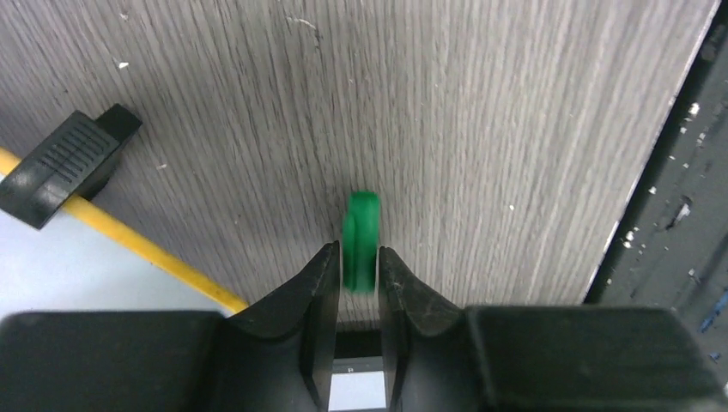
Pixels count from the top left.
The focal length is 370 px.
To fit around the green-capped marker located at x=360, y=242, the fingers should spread 1.3 centimetres.
